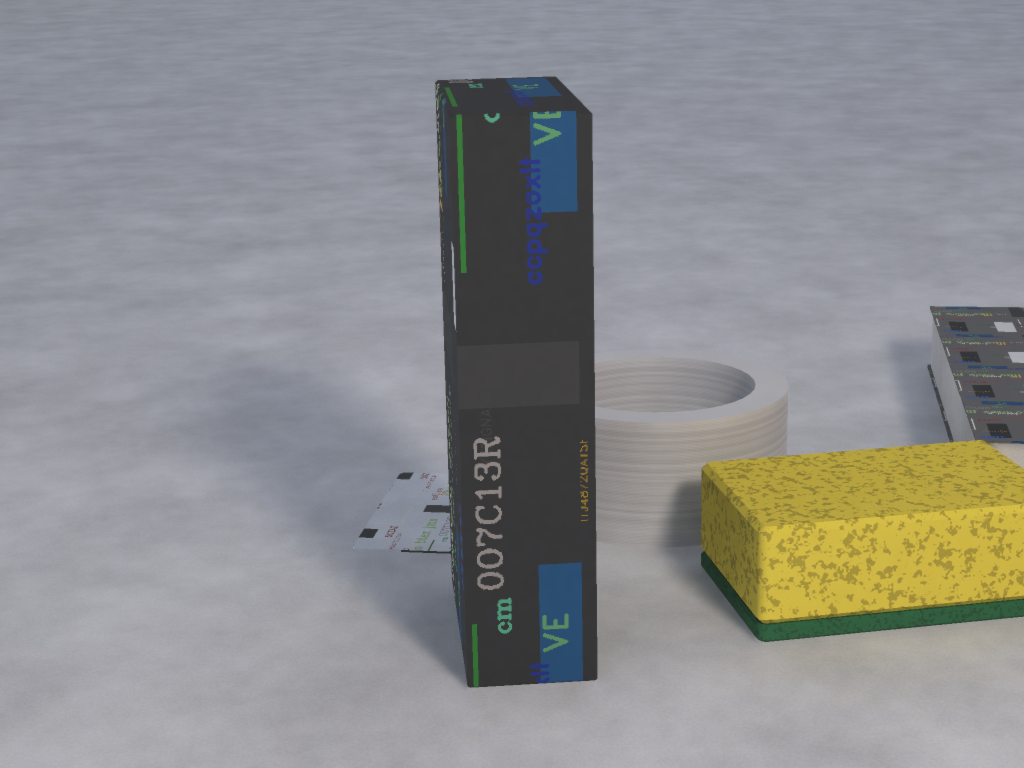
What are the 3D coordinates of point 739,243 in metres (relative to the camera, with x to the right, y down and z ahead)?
(0.149, -0.092, 1.170)

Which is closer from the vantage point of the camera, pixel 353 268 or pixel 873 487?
pixel 873 487

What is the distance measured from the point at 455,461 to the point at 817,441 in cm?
25.9

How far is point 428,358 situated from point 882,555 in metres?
0.384

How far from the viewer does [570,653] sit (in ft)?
1.793

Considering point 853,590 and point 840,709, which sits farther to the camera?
point 853,590

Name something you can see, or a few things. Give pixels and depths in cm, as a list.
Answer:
- box [519, 376]: 52.1 cm

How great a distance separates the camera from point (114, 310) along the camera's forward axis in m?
1.030

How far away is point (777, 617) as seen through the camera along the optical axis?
57.2cm

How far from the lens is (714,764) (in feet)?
1.634

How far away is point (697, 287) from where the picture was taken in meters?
1.053

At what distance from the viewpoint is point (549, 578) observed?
539 millimetres

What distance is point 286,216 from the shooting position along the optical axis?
4.252 feet

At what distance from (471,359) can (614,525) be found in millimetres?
159

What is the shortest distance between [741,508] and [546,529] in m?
0.082

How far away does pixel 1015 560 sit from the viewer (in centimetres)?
58.2

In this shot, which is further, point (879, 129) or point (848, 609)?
point (879, 129)

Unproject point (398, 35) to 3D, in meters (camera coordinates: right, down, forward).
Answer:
(-0.169, -0.518, 2.660)
